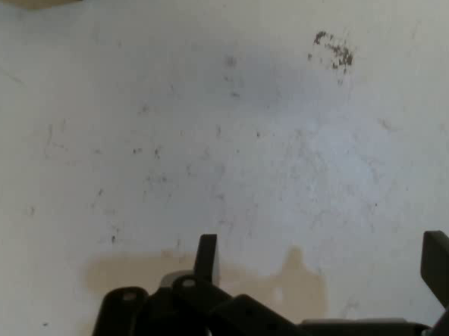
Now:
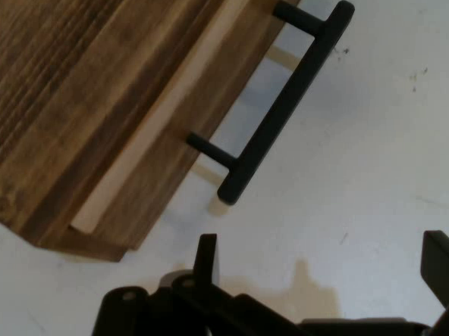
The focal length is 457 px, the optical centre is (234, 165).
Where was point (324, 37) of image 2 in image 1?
out of view
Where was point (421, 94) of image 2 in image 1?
out of view
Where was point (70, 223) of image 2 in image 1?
out of view
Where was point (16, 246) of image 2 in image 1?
out of view
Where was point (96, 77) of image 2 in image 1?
out of view
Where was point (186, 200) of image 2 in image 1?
out of view
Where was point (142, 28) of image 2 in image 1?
out of view
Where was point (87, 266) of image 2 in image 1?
[50, 9]
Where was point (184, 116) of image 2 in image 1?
out of view
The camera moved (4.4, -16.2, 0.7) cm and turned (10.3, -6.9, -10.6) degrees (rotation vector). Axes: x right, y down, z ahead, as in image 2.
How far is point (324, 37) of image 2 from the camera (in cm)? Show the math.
In image 1: out of view, so can't triangulate
Depth by eye: about 35.5 cm
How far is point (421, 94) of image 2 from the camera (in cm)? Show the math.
In image 1: out of view, so can't triangulate
Depth by eye: about 41.2 cm
